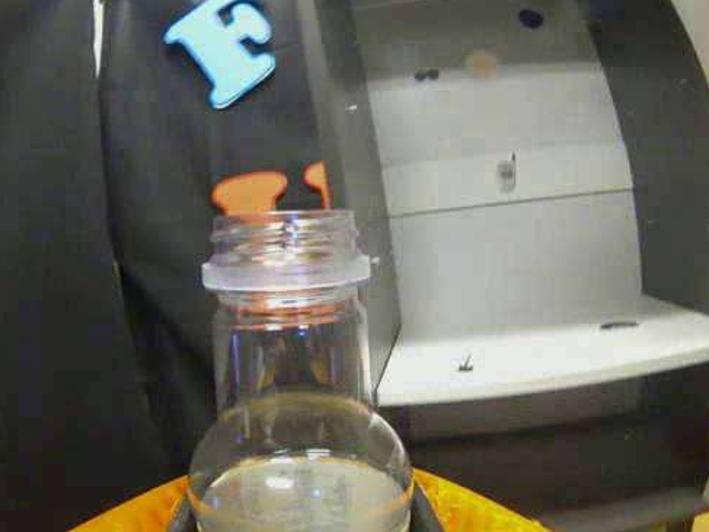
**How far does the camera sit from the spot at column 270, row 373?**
10 centimeters

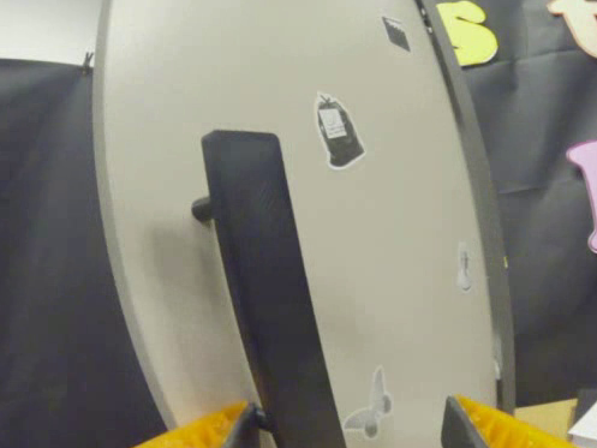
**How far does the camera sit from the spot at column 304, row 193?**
19 centimeters

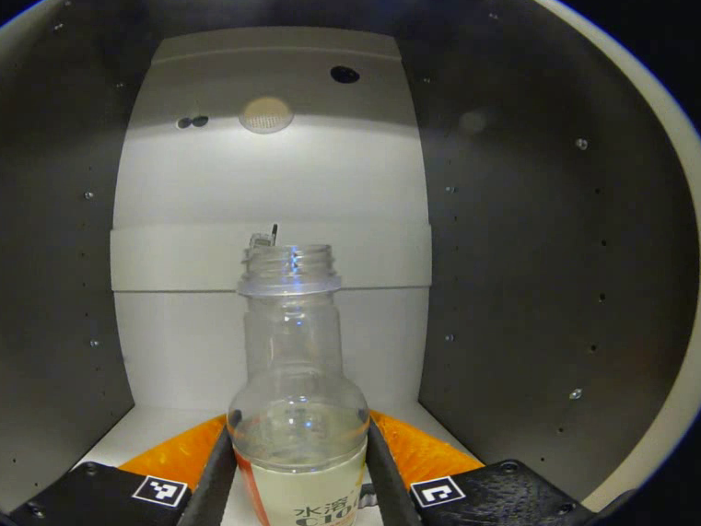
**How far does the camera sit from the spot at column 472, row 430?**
20 centimeters

